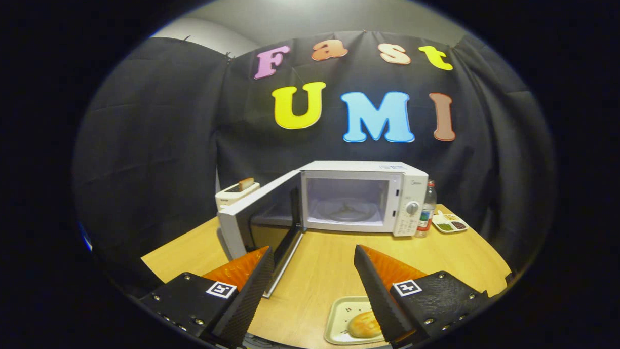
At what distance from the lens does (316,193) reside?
52.1cm

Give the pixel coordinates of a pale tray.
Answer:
[340, 319]

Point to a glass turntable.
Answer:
[346, 208]

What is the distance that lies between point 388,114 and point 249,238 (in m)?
0.783

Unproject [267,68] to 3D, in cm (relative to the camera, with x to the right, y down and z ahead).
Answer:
(-28.1, -80.0, 83.9)

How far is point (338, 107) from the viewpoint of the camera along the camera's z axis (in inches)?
29.74

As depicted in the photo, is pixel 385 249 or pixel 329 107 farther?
pixel 329 107

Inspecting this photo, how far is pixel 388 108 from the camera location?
670 millimetres

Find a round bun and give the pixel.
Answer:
(363, 324)

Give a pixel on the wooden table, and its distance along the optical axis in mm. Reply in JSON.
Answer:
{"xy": [320, 268], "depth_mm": 336}

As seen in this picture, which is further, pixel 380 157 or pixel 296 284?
pixel 380 157

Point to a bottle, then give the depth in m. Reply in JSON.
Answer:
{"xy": [427, 207], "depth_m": 0.392}

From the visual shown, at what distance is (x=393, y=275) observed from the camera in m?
0.079

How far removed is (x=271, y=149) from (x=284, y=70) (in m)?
0.582

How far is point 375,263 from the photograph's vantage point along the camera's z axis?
100 mm

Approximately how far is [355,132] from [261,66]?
0.826 m

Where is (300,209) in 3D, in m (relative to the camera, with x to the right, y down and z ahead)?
(-0.030, 0.121, 0.484)

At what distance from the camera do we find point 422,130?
630mm

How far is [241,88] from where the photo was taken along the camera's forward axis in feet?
2.917

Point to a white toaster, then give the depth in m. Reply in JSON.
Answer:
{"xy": [236, 193], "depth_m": 0.536}

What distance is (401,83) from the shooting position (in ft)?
2.031

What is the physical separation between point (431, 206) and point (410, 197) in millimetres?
93

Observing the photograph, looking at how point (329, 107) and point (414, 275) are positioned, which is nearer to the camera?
point (414, 275)
